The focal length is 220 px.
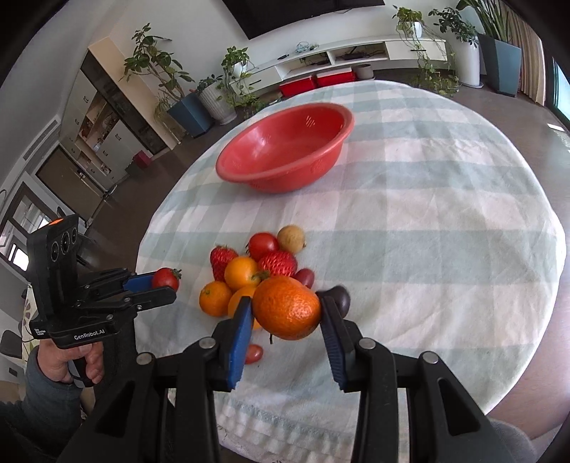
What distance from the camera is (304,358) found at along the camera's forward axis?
160 mm

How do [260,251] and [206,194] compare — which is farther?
[206,194]

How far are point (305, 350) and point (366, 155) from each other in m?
0.24

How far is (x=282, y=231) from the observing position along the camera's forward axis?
0.21 meters

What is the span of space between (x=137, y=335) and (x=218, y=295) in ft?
0.59

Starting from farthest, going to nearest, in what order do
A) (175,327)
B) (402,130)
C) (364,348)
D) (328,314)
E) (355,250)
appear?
(402,130), (175,327), (355,250), (328,314), (364,348)

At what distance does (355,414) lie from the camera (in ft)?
0.39

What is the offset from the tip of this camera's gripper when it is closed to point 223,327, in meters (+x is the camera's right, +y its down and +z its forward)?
(-0.029, -0.001, -0.038)

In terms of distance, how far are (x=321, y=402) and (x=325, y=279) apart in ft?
0.35

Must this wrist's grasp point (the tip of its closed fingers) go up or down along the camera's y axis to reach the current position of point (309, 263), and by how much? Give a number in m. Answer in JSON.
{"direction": "up", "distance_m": 0.022}

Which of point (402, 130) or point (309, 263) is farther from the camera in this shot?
point (402, 130)

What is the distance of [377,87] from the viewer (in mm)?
361

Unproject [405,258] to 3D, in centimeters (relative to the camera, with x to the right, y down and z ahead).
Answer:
(10.4, 0.9, 17.0)

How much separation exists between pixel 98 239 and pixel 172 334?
355.8 cm

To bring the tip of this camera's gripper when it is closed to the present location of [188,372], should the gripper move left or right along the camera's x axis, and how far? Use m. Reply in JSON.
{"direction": "left", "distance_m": 0.034}

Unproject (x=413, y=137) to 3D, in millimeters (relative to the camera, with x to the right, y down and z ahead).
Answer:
(180, -154, 240)

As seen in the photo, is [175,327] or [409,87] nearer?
[175,327]

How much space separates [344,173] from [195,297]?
0.780 ft

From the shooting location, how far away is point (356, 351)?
0.243ft

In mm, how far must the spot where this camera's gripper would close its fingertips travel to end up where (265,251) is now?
91

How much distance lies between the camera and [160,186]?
201.3cm

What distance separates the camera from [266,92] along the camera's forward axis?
1.92 m

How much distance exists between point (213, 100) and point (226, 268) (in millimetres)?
2332

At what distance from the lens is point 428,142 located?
0.23 m

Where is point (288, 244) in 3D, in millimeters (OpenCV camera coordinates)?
(2, -3, 207)

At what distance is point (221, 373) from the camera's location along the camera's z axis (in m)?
0.07

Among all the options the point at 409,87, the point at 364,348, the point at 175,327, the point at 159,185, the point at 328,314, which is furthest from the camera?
the point at 159,185
